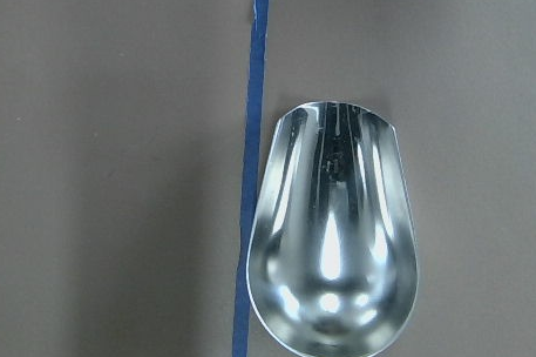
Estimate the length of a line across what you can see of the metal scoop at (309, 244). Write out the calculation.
Physical span ~ 9.8 cm
Edges: (249, 244), (415, 244)
Span in pixels = 415 - 249 = 166 px
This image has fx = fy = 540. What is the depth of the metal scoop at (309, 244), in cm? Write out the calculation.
Distance = focal length * physical span / span in pixels = 540 * 9.8 / 166 = 31.9 cm
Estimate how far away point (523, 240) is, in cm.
33.7
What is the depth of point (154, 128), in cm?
35.7
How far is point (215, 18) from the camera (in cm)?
35.1
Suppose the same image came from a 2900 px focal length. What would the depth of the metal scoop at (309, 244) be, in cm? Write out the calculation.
Distance = focal length * physical span / span in pixels = 2900 * 9.8 / 166 = 171.2 cm
